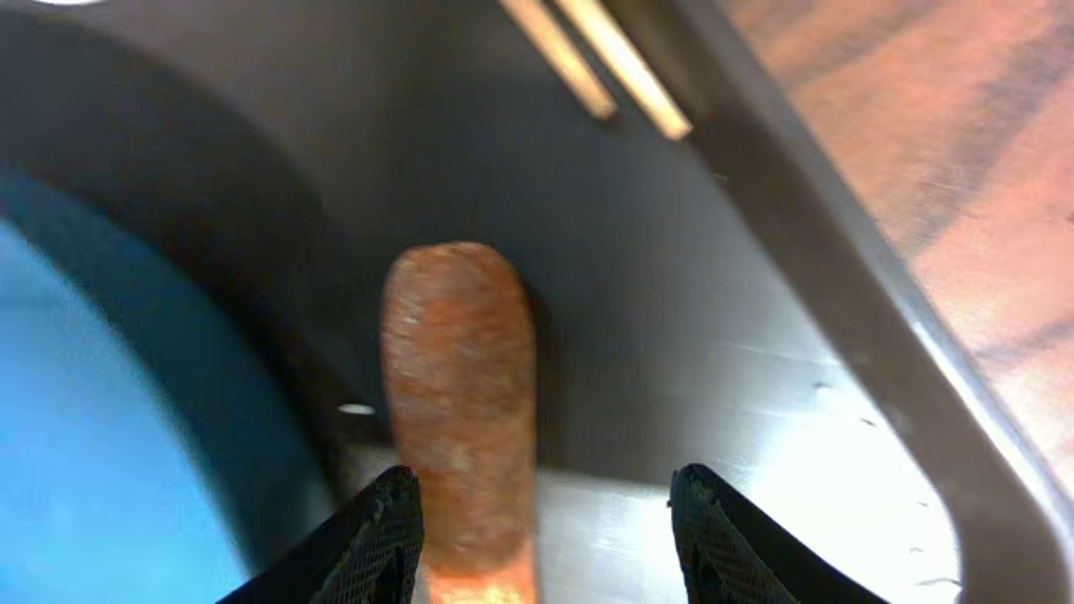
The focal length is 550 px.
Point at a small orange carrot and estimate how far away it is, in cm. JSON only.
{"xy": [458, 386], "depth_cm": 9.2}
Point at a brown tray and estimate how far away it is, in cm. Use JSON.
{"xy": [722, 338], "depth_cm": 10.9}
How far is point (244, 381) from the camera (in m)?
0.10
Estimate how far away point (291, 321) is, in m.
0.12
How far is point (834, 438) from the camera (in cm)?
10.8
